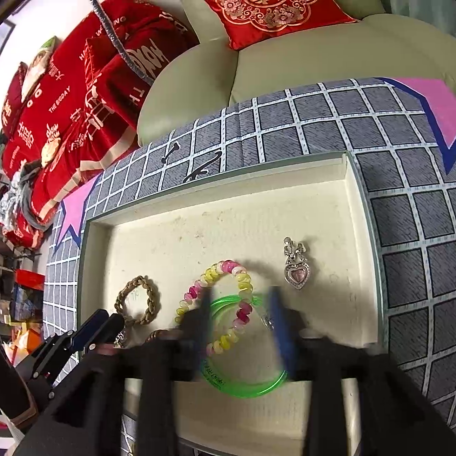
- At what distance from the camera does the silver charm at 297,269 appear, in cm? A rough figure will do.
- 14 centimeters.
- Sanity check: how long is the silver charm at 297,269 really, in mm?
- 31 millimeters.
